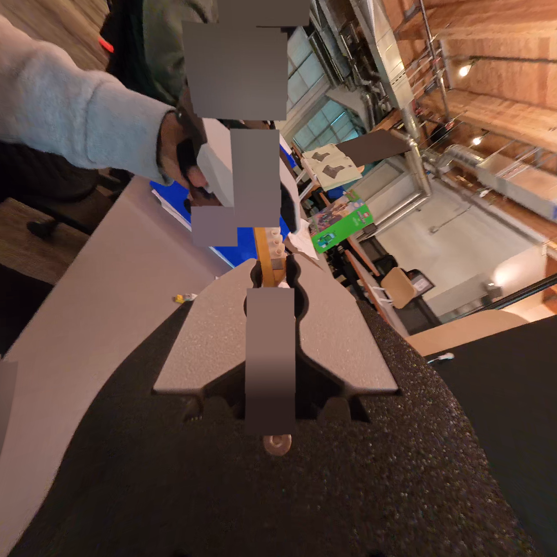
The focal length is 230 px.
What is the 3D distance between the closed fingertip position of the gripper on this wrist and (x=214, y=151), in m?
0.08

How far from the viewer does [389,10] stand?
11.917 ft

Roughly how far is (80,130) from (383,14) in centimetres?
510.8

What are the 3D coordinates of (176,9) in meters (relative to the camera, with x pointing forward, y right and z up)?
(0.545, -0.237, 0.629)

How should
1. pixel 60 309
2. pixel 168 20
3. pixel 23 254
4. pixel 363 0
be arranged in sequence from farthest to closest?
1. pixel 363 0
2. pixel 23 254
3. pixel 168 20
4. pixel 60 309

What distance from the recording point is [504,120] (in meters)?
3.19

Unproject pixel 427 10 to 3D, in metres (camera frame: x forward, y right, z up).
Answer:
(3.441, 2.194, 3.941)

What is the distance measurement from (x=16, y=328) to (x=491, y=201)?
5.21 meters

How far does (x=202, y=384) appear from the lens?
0.06m

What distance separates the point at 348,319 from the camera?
0.09 metres

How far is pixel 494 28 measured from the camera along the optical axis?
95.79 inches

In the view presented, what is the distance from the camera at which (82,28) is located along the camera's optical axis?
7.019 ft

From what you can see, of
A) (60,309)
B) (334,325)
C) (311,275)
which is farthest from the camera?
(60,309)

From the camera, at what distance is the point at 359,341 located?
3.00 inches

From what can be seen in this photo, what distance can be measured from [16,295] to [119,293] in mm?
142

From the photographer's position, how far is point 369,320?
0.278 ft

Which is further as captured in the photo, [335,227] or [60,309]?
[335,227]

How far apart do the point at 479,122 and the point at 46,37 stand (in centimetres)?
501.6

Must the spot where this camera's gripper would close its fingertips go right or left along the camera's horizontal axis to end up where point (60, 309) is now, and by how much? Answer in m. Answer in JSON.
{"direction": "left", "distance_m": 0.199}

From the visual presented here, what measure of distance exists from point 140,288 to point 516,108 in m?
5.00

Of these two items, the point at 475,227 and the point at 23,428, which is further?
the point at 475,227

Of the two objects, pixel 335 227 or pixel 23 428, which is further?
pixel 335 227

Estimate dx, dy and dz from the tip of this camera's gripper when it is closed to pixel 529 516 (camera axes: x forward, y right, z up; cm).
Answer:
(14.0, 30.6, -29.9)

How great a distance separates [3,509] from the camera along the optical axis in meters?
0.14

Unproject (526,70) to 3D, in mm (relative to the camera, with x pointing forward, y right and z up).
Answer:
(2822, 2997, 2514)

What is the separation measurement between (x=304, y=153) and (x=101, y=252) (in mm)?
1246

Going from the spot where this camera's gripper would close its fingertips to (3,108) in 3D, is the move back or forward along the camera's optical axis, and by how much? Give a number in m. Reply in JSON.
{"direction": "forward", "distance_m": 0.084}
